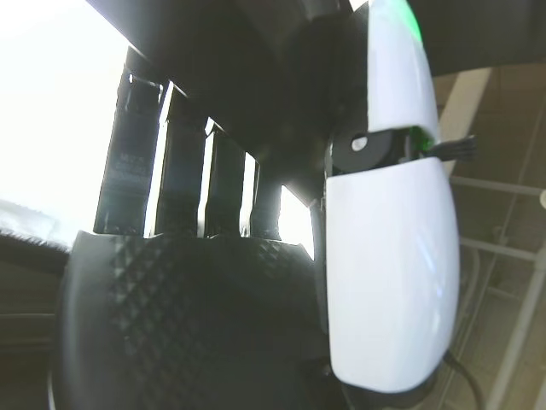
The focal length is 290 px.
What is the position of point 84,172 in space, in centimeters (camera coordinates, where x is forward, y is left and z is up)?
(34.7, 24.5, 6.5)

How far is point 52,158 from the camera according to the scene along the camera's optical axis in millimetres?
320

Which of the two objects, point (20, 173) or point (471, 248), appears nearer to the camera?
point (20, 173)

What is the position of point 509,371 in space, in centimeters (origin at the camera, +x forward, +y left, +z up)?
(167.7, -139.2, -88.9)

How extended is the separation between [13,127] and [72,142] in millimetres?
54

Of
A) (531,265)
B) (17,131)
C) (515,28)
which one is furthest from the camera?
(531,265)

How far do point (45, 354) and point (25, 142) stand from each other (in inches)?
14.05

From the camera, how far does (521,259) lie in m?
1.805

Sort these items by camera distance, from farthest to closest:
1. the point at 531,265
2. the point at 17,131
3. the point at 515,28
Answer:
1. the point at 531,265
2. the point at 515,28
3. the point at 17,131

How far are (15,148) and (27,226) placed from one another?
0.318 ft

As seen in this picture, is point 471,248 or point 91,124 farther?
point 471,248

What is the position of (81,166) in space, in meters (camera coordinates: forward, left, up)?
(0.342, 0.245, 0.072)

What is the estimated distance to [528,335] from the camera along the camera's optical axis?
171.7 centimetres

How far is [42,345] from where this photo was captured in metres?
0.447

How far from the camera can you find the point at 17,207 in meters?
0.320

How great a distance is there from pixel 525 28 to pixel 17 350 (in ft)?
4.571

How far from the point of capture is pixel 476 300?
6.191 feet

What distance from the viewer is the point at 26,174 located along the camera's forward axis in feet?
1.020

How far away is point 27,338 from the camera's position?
435 mm

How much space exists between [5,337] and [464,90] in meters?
2.825

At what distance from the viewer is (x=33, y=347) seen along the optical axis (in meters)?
0.441

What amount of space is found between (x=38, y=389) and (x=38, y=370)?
1.30 inches

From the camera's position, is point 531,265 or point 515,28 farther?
point 531,265
